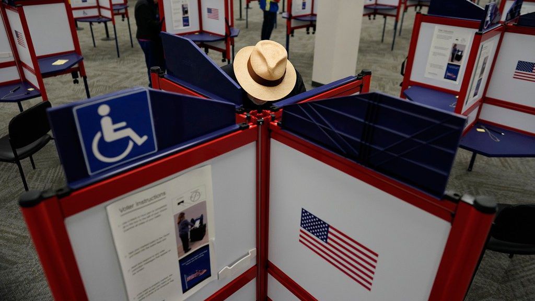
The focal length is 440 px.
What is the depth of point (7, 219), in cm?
259.8
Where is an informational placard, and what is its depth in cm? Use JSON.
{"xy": [480, 72], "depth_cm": 228.1}
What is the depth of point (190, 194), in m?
1.198
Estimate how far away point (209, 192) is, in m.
1.244
